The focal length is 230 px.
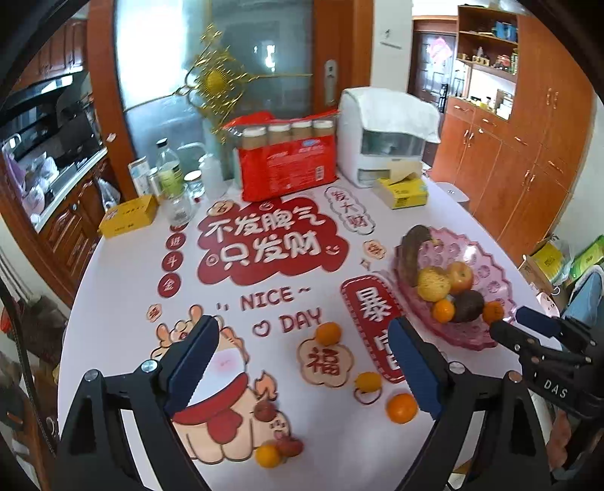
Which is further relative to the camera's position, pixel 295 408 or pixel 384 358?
pixel 384 358

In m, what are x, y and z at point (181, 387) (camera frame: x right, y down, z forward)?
(-0.044, 0.048, 0.067)

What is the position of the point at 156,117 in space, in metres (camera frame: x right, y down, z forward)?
(-0.442, -0.425, 0.513)

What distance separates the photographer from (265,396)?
0.285 meters

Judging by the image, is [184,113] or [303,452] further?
[184,113]

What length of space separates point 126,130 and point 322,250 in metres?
0.693

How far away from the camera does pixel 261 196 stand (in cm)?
59.8

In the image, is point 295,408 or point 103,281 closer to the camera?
point 295,408

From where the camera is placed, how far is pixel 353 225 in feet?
1.792

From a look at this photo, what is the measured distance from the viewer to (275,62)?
0.507 metres

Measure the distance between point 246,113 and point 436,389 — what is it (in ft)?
2.487

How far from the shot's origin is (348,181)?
70.0cm

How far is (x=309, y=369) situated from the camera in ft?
1.033

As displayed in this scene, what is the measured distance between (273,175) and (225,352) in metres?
0.434

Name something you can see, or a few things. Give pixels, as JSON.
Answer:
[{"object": "pink fruit plate", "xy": [498, 264]}]

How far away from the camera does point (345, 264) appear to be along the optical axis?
459mm

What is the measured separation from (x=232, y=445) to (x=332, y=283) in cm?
32.5

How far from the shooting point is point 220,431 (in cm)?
24.1
